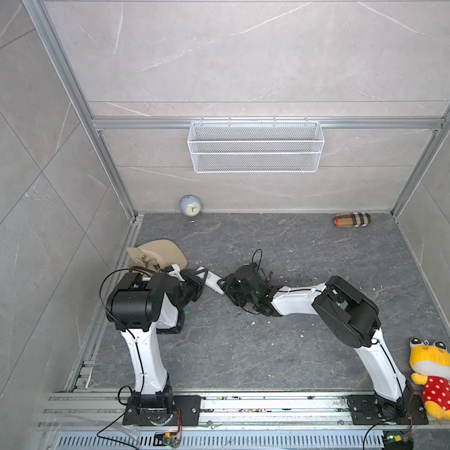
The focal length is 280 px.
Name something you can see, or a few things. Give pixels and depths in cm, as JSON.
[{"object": "aluminium front rail", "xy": [61, 409], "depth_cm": 76.3}, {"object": "white wire mesh basket", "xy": [209, 152], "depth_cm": 95.3}, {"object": "small grey desk clock", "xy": [190, 206], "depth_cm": 116.1}, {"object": "yellow plush toy", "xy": [434, 367], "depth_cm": 76.6}]
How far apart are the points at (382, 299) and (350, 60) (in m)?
0.768
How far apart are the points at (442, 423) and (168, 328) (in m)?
0.768
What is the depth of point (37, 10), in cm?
69.2
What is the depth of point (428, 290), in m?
1.046
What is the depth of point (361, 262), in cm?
106.9
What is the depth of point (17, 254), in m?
0.664
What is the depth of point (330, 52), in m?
0.784
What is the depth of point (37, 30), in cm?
71.9
